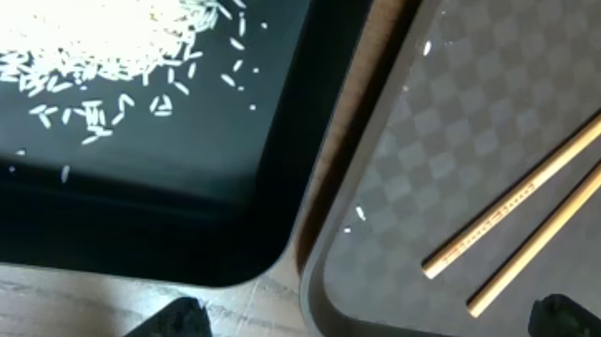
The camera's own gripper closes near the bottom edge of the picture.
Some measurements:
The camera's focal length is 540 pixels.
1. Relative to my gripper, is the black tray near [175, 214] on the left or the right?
Left.
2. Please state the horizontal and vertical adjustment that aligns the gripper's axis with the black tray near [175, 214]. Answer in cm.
8.1 centimeters left, then 6.1 centimeters down.
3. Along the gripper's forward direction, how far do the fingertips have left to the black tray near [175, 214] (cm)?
12.1 centimeters.
